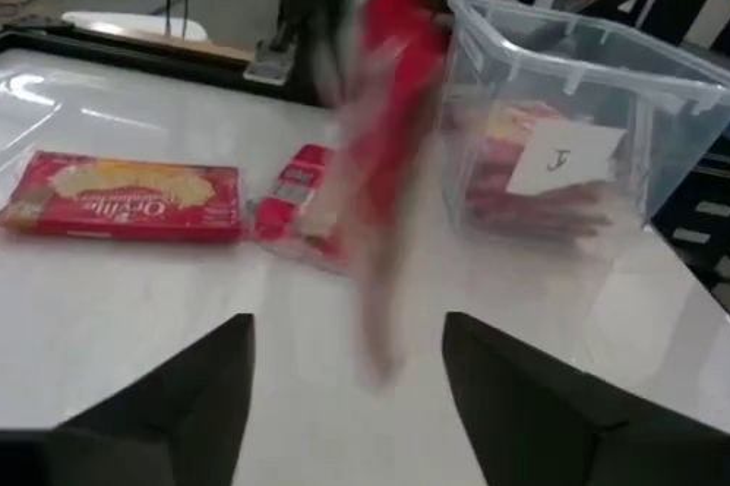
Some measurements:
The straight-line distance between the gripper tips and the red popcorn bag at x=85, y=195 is 0.283 metres.
